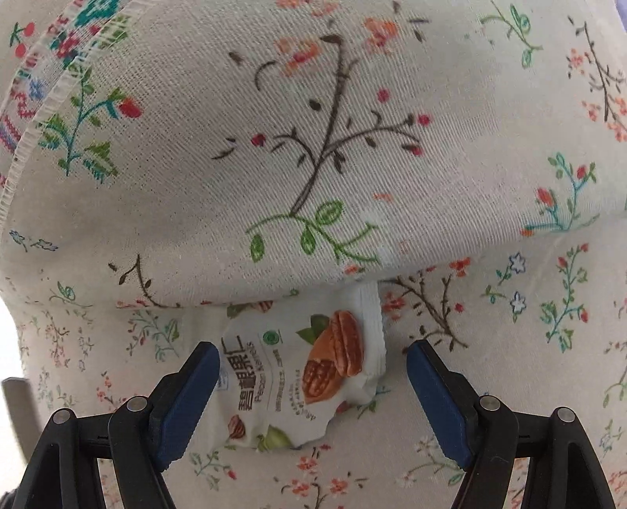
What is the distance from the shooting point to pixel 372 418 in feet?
0.42

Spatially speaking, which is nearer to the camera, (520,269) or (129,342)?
(520,269)

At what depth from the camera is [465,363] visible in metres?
0.12

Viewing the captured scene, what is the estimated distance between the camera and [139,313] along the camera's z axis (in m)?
0.18

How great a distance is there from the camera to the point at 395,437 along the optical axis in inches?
4.79

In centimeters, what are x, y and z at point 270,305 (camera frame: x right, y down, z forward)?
(-2.6, 2.6, 14.9)

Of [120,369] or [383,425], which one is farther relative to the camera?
[120,369]

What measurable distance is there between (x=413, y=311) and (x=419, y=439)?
0.09 metres

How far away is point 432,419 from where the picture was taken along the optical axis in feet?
0.25

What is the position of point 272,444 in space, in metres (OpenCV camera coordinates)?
(-0.028, 0.124, 0.133)

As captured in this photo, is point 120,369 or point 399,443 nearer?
point 399,443

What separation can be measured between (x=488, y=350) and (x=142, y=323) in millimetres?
271

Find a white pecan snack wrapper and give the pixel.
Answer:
(298, 375)

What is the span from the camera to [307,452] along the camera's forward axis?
0.13 m

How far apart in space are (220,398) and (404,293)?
0.14 m

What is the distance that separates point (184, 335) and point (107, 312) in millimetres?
127

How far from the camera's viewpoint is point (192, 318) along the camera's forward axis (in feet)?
0.54

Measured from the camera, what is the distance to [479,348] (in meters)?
0.12
